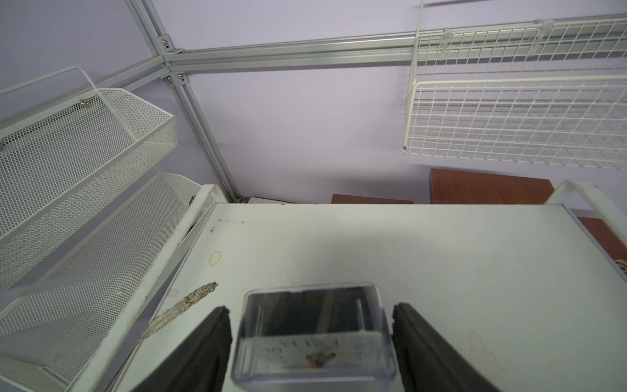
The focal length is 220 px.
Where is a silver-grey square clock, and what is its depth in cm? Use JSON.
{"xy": [313, 325], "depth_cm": 8.2}
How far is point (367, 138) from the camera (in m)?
0.45
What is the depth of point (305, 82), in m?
0.42
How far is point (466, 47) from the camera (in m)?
0.30
